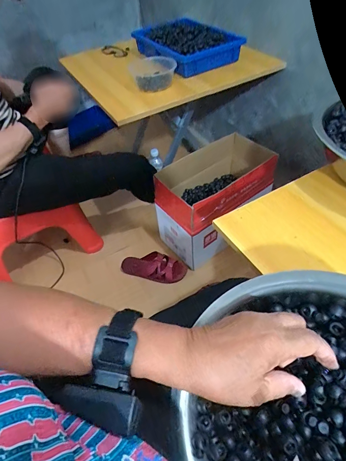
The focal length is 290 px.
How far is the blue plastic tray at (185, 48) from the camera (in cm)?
101.7
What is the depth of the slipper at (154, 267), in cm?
102.4
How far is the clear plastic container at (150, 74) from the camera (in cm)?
91.6
